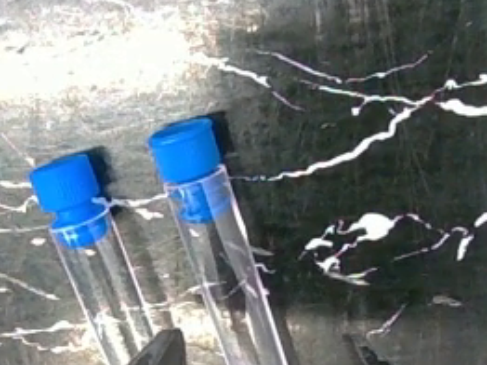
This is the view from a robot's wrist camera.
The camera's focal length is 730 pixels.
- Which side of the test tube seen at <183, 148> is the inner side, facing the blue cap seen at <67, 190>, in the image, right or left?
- Left
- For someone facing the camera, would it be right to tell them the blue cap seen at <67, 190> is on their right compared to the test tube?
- Yes
